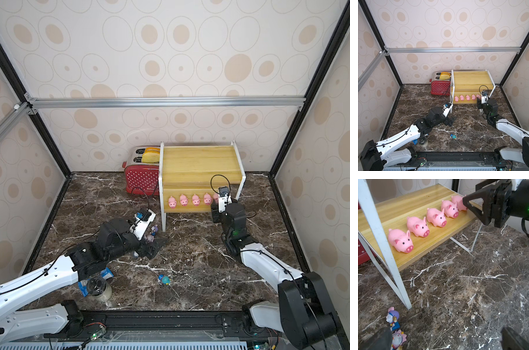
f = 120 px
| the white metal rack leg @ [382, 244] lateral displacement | Left by 7.8 cm. |
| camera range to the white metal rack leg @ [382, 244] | 14.1 cm. |
